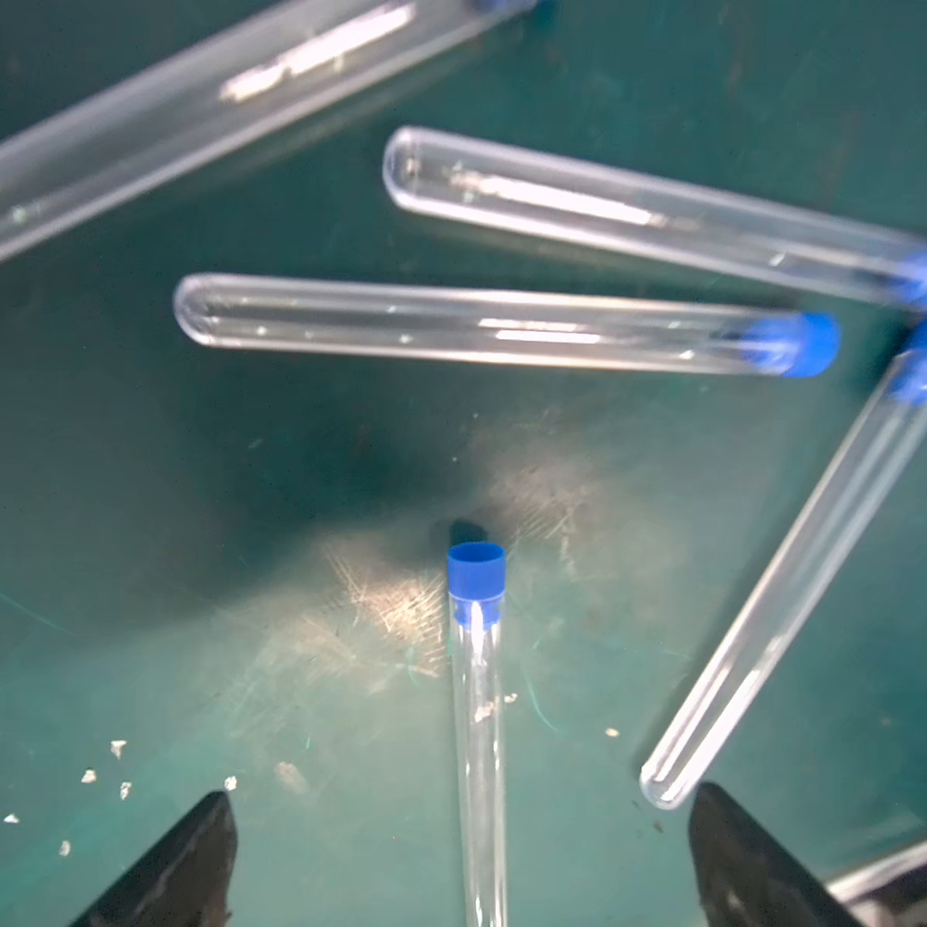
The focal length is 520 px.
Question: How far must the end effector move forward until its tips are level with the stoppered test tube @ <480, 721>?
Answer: Approximately 5.2 centimetres.

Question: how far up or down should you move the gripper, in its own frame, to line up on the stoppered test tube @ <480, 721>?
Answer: Down by 4.7 centimetres.

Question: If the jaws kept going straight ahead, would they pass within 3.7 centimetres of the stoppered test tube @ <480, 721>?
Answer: No.

